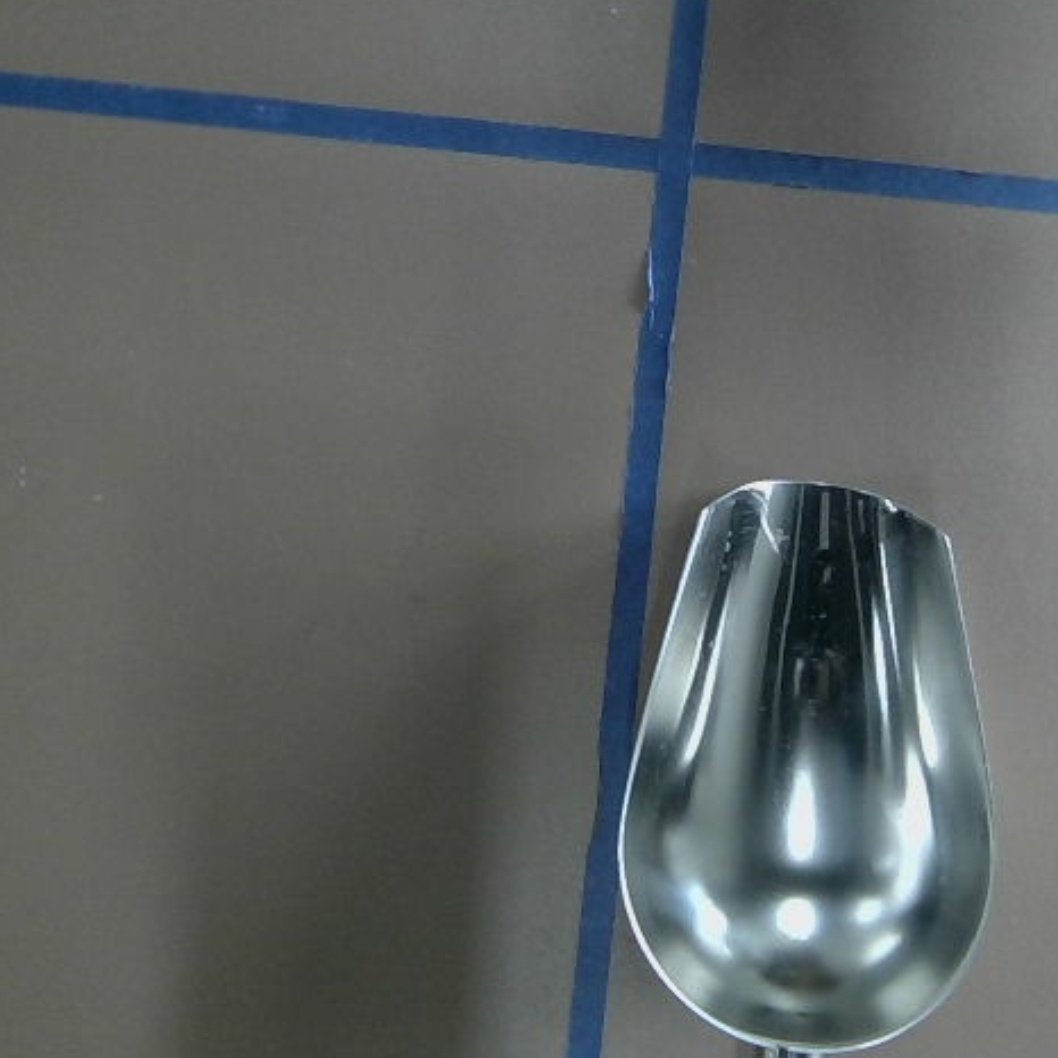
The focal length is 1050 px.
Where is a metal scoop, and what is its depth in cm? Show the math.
Position in the image: (809, 841)
Endpoints: (632, 768), (986, 768)
Size in pixels = 986 - 632 = 354 px
Actual size ≈ 10.1 cm
Distance from the camera = focal length * actual size / size in pixels = 1050 * 10.1 / 354 = 30.0 cm
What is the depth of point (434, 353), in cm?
31.2
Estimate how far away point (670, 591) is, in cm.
31.2
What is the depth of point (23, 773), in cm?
30.8
